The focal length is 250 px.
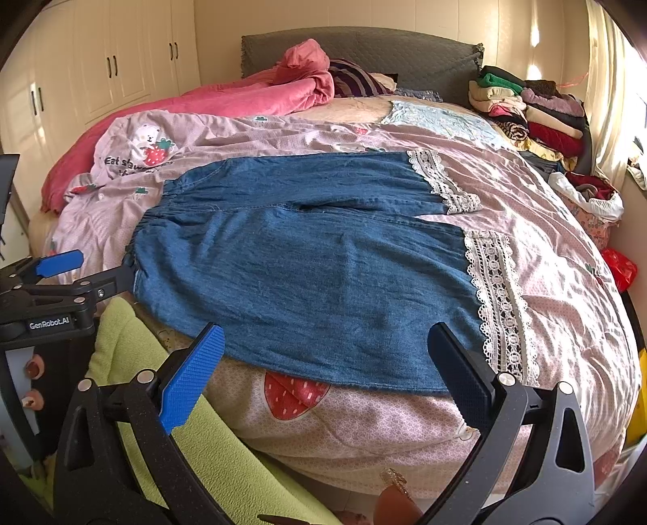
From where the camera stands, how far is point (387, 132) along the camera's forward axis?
0.632 meters

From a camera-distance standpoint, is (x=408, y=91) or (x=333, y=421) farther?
(x=408, y=91)

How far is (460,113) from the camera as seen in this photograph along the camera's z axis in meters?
1.134

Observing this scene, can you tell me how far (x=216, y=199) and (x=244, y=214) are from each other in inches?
3.08

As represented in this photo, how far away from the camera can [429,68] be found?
142.2cm

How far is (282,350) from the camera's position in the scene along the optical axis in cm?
19.2

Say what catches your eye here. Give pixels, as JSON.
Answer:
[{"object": "lace hem", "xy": [502, 307]}]

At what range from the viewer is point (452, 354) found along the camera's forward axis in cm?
8.3

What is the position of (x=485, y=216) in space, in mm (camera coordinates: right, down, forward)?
(248, -63, 317)

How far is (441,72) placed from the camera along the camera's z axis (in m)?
1.409

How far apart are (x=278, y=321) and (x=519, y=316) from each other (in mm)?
236

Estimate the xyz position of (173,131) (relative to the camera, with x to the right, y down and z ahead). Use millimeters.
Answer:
(-417, -352, 537)

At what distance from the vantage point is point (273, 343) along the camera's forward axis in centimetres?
19.5

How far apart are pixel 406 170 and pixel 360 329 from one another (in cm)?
31.9

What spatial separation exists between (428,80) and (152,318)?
2.206m

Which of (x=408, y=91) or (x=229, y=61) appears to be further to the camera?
(x=229, y=61)

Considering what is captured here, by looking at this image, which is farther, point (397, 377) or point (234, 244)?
point (234, 244)

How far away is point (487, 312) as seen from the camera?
20.3 cm
